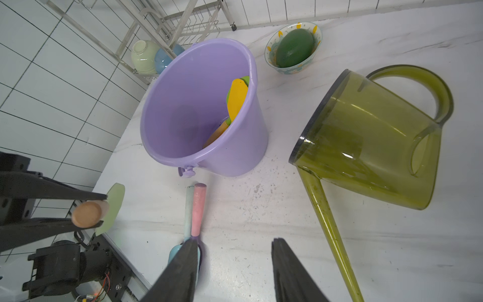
Ignoring left-right and up-down, how far ahead of the fingers along the gripper's axis is the purple shovel, in cm? Round it. Just the number.
=> 20
What's the distance from my viewpoint to the bucket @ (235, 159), in cm? Round it. Just the number.
=> 28
What's the spacing between the jaw tips and the can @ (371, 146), in cm? Round it. Just the number.
=> 22
